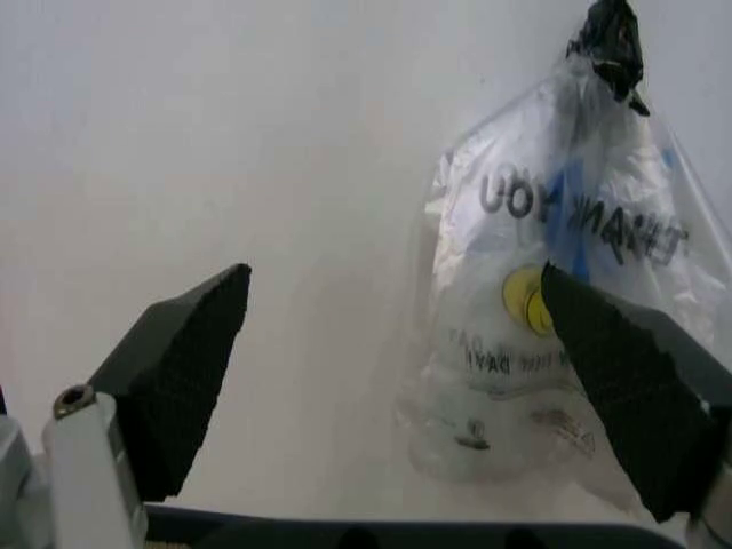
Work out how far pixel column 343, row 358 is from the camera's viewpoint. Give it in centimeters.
51.0
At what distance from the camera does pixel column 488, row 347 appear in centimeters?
42.1
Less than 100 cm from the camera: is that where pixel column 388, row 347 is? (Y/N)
Y
